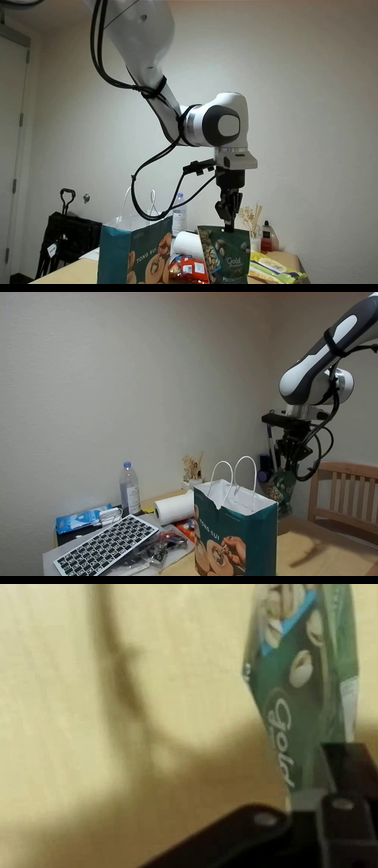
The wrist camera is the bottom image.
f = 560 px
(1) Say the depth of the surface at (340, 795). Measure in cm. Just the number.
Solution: 13
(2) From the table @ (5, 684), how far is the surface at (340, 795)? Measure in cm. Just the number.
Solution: 35
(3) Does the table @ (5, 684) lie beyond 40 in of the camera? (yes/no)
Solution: no
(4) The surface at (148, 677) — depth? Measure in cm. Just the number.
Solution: 43
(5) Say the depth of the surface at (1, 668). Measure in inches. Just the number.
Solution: 17
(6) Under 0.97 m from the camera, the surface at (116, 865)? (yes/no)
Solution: yes
